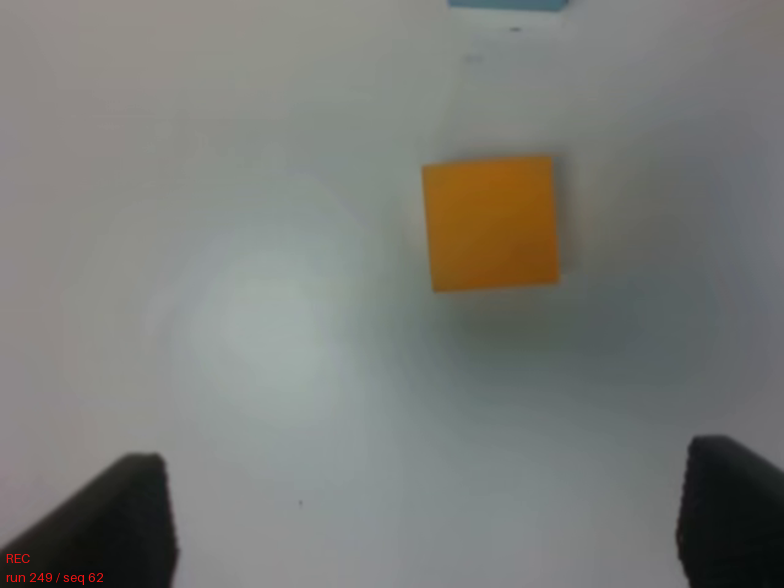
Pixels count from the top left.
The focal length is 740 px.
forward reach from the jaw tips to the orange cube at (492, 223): 12.7 centimeters
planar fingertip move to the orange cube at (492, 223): 3.3 centimeters to the right; 0.4 centimeters up
